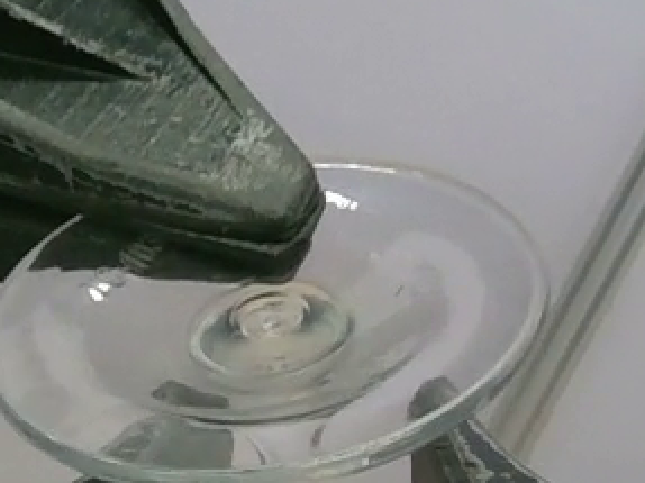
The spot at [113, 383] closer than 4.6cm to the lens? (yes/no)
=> No
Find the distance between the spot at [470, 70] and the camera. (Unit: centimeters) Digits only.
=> 69.2
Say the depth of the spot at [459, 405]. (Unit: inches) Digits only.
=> 3.9
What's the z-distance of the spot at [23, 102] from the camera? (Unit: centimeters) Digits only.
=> 14.1
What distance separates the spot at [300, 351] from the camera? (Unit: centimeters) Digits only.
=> 11.6
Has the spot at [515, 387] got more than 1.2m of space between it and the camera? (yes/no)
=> No
